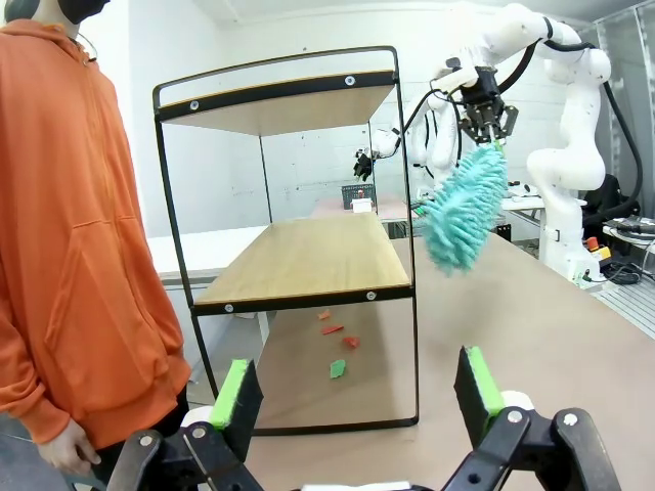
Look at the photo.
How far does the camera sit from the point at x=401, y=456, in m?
0.314 meters
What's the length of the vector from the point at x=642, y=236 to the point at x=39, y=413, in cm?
157.7 centimeters
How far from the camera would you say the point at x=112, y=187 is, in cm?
48.0 centimeters
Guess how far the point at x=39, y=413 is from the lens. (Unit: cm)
32.1 centimeters
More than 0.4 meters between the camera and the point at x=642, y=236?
Yes
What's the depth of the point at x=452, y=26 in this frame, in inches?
122.3 inches
